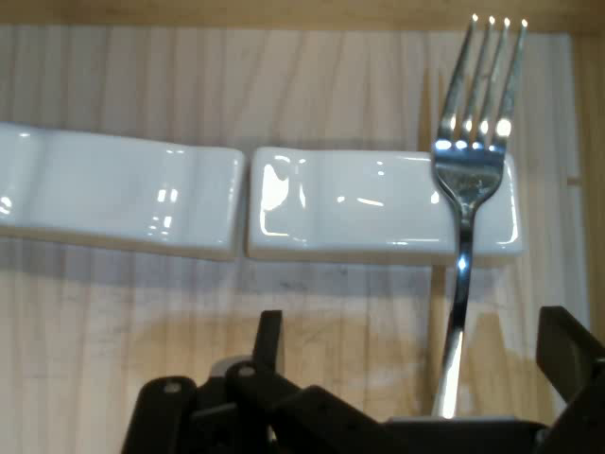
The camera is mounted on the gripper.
Does the fork located at (471, 207) lie beyond 10 centimetres of the camera? Yes.
Estimate the camera's range to the point at (316, 325). About 23.2 centimetres.
How far is the fork located at (471, 207) to the point at (102, 180)? About 14.3 centimetres.
